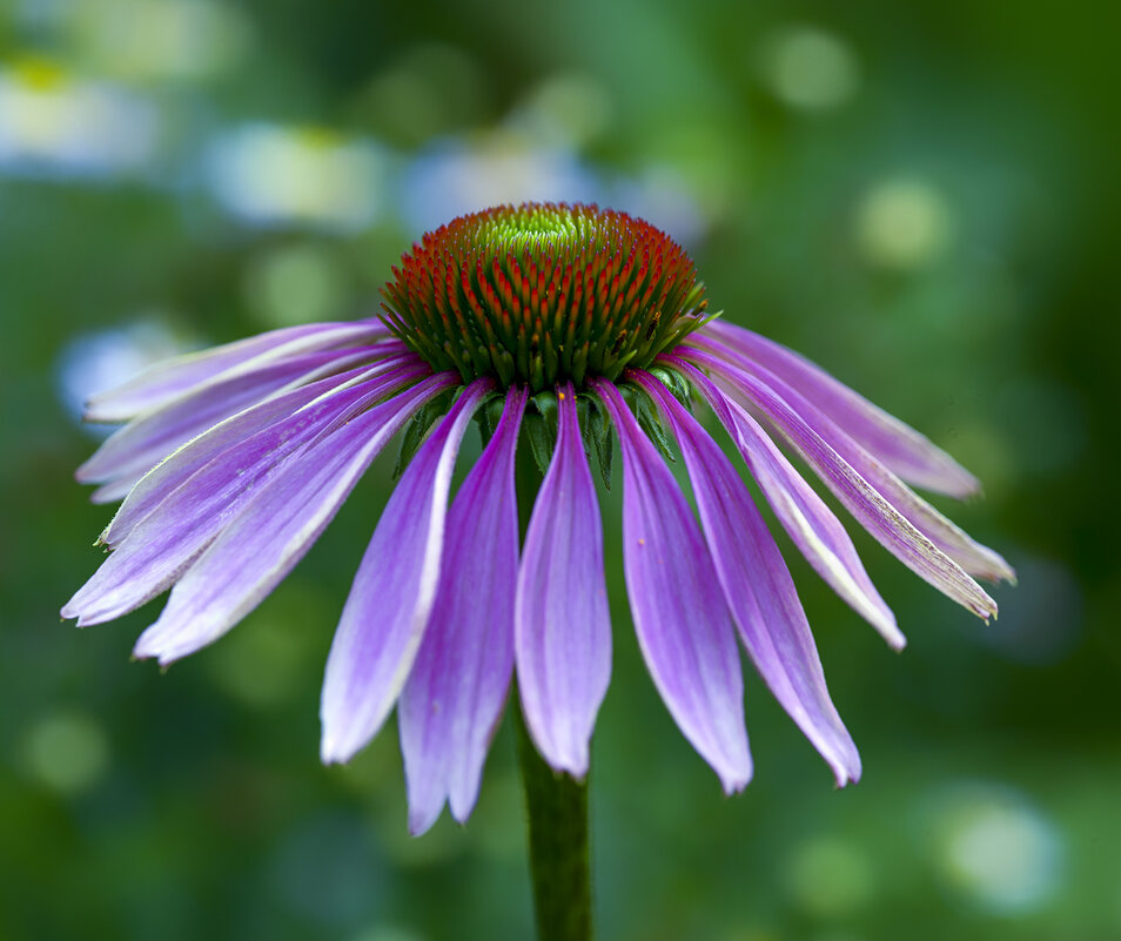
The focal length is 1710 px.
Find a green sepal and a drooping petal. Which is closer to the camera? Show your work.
Green sepal: pixel (597, 435), depth ≈ 17.4 cm
Drooping petal: pixel (464, 637), depth ≈ 15.2 cm
Depths: 15.2 < 17.4
Closer to the camera: drooping petal
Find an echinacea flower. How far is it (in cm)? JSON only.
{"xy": [549, 416], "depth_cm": 17.4}
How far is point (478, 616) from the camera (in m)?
0.15
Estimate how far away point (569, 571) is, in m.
0.15
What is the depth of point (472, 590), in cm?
15.5
